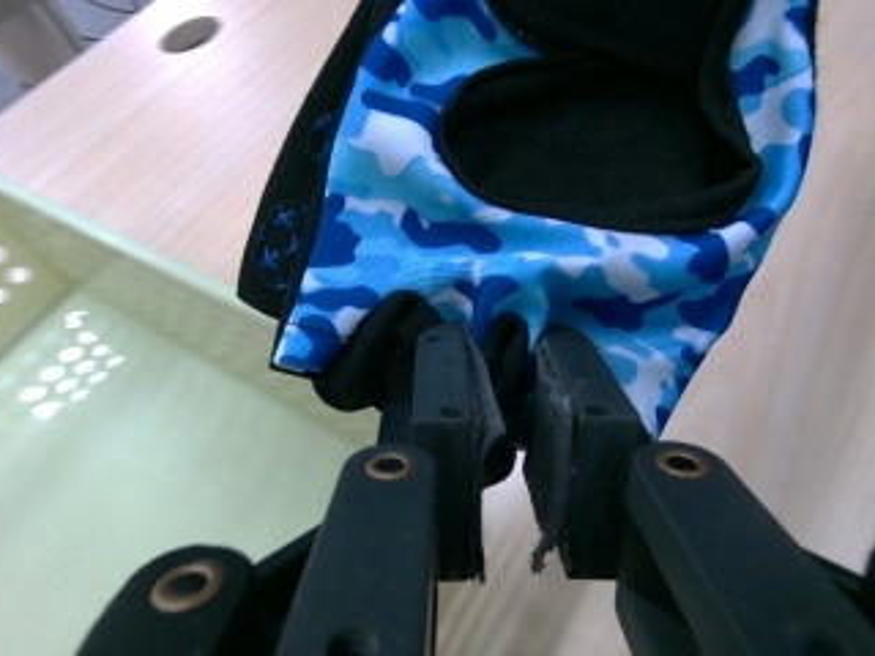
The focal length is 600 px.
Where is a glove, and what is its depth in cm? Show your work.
Pixel: (542, 162)
Edges: (258, 217), (780, 217)
Apparent size = 780 - 258 = 522 px
Real size ≈ 9.4 cm
Depth = focal length * real size / apparent size = 600 * 9.4 / 522 = 10.8 cm
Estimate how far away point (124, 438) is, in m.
0.259
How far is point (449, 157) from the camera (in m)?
0.096
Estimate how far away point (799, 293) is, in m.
0.242
